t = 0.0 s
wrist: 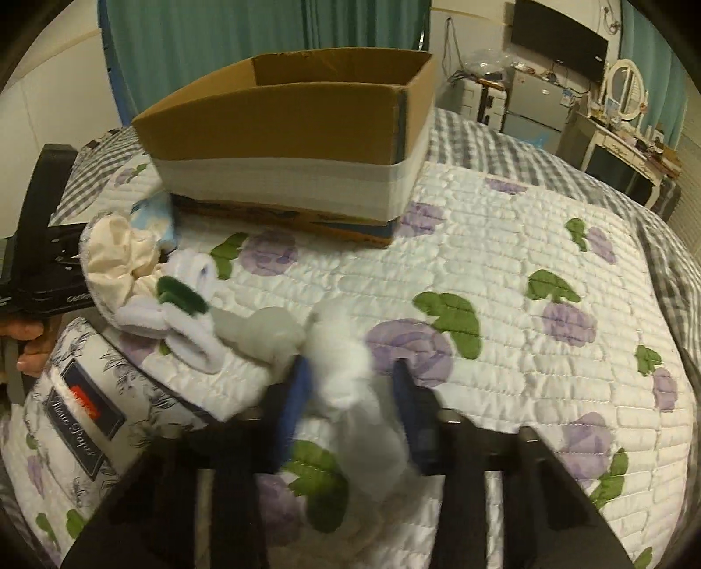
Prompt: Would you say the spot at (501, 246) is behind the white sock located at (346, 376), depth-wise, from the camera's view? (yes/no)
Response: yes

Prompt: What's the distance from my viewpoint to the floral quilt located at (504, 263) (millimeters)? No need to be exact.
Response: The floral quilt located at (504, 263) sits about 167 mm away.

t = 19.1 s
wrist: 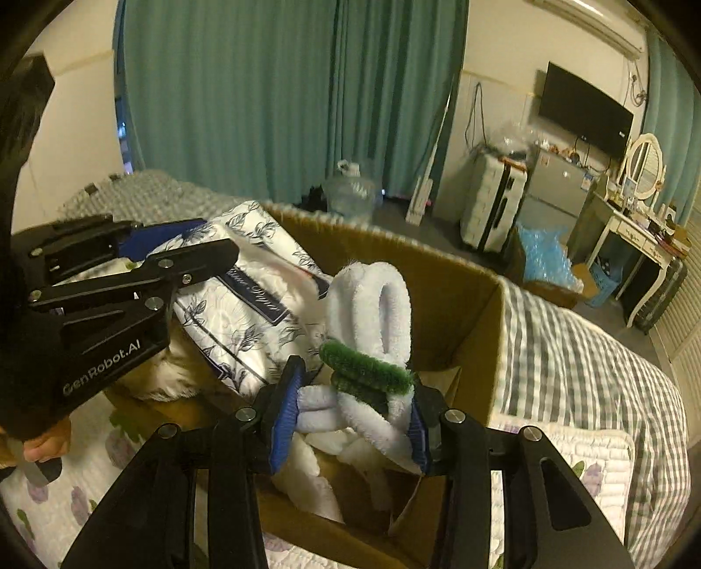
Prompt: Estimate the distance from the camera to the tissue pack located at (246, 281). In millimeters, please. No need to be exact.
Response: I'd say 134 mm.

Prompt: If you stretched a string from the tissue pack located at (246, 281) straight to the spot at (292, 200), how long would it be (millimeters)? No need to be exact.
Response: Around 1809 mm.

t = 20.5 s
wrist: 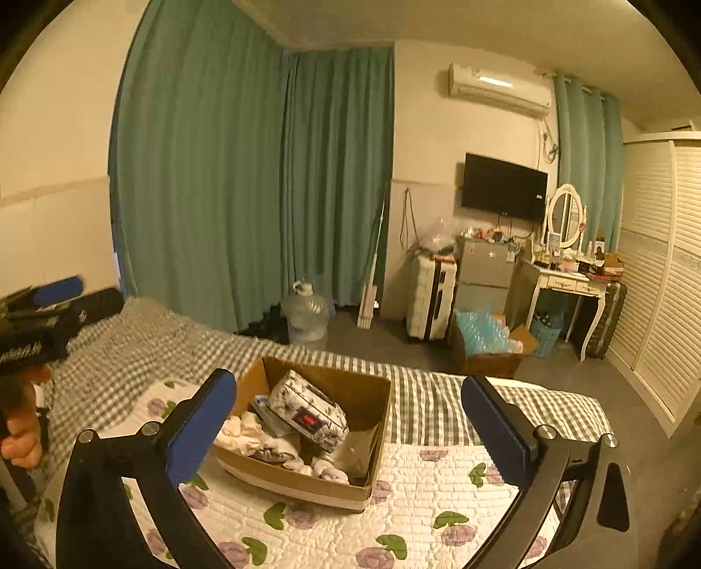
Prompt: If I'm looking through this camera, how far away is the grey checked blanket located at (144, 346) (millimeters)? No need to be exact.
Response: It's about 543 mm away.

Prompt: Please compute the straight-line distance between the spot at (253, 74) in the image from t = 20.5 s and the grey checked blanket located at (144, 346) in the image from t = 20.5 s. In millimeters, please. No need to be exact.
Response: It's about 1874 mm.

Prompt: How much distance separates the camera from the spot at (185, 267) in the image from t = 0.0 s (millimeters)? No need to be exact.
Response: That's 146 mm.

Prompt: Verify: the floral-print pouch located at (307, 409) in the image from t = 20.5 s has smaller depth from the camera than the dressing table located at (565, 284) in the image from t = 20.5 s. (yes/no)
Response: yes

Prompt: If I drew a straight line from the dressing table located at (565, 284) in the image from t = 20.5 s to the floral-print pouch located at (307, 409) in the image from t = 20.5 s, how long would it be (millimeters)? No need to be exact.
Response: Looks like 1974 mm.

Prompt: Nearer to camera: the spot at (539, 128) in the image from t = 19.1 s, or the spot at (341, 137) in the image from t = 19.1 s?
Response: Pretty sure it's the spot at (539, 128) in the image from t = 19.1 s.

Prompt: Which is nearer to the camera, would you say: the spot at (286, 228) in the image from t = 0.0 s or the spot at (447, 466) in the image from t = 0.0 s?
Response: That's the spot at (447, 466) in the image from t = 0.0 s.

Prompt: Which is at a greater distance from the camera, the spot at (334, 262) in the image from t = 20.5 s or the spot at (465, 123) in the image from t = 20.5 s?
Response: The spot at (334, 262) in the image from t = 20.5 s is the more distant one.

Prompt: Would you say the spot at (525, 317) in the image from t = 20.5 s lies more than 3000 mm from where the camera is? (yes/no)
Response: no

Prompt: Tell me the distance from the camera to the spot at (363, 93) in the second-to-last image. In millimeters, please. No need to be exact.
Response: The depth is 1576 mm.

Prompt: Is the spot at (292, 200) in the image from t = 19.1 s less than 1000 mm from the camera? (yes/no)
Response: no

